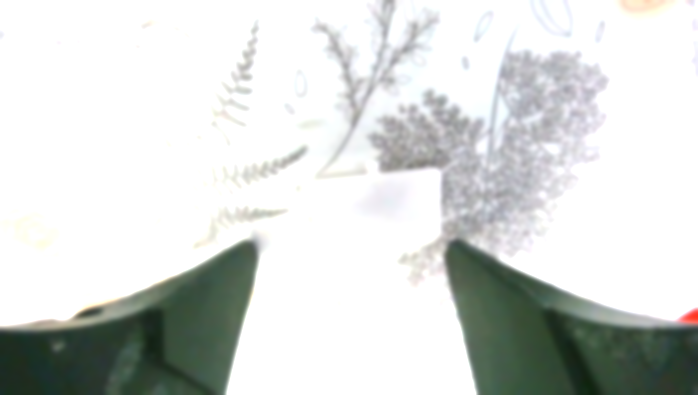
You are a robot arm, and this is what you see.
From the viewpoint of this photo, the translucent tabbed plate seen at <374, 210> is 13.8 cm away.
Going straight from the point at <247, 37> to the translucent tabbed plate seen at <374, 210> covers 7.4 cm.
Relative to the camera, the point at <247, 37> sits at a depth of 10.8 cm.
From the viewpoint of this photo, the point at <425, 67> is 11.4 cm away.
